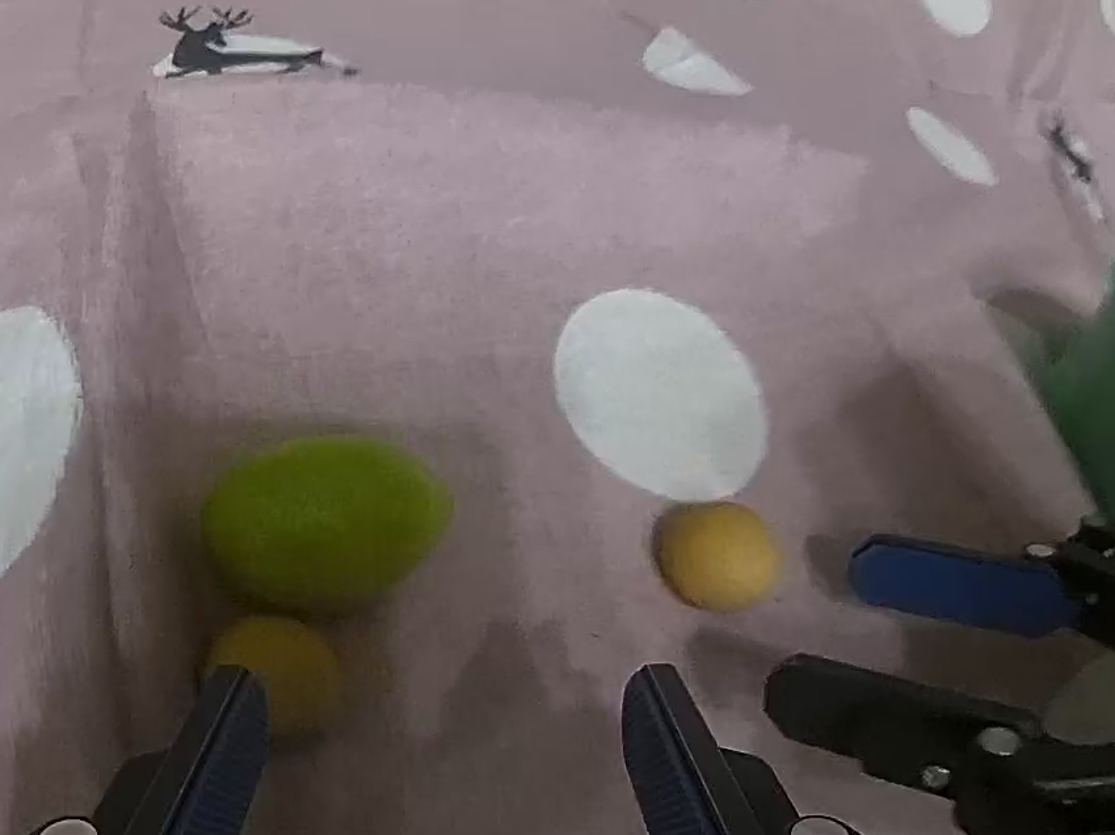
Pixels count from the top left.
Suppose the arm on whichever side of the frame is closer handles the green fruit at (x=308, y=526). Is that the right-side arm?
no
If x-coordinates increased from the right edge toward the left edge, would the small yellow fruit at (x=716, y=556) have a higher x-coordinate than the green fruit at (x=308, y=526)?
no
